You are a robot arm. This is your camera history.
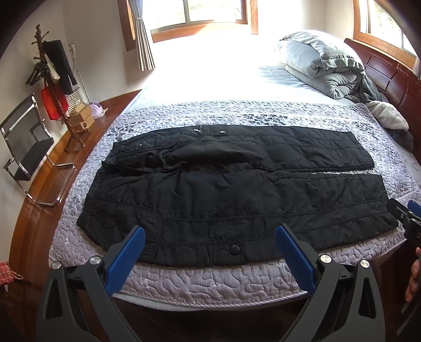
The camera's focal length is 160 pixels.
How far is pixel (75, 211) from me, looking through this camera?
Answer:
About 33.9 cm.
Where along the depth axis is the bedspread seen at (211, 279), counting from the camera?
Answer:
I'd estimate 24.9 cm.
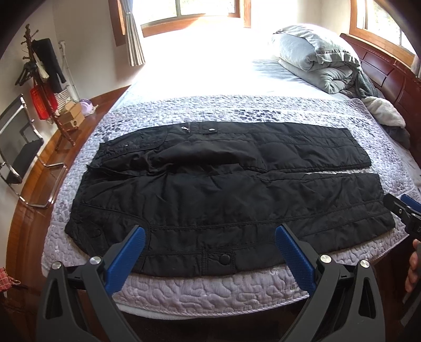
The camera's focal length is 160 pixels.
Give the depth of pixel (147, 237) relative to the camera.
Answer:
The camera is 27.7 cm from pixel (147, 237).
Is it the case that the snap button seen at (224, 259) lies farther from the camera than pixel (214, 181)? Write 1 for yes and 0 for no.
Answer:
0
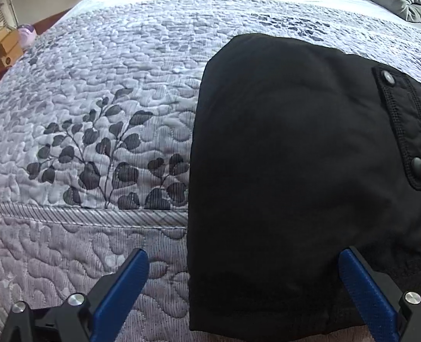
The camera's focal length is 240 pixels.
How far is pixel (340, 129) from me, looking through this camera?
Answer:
Estimated at 14.3 cm.
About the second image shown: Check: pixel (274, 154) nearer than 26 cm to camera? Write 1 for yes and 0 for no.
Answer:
0
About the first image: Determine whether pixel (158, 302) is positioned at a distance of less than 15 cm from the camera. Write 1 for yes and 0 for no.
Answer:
0
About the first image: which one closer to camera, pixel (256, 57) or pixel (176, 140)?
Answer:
I'd say pixel (176, 140).
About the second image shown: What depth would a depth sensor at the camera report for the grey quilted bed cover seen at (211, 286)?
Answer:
Roughly 23.4 cm.
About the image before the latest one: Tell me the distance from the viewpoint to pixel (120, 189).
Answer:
I'd say 32.9 cm.
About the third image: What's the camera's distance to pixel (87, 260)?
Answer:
Maybe 18.1 cm.
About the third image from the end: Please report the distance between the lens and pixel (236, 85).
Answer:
Estimated at 85.2 cm.
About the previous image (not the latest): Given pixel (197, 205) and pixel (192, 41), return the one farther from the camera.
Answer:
Farther: pixel (192, 41)
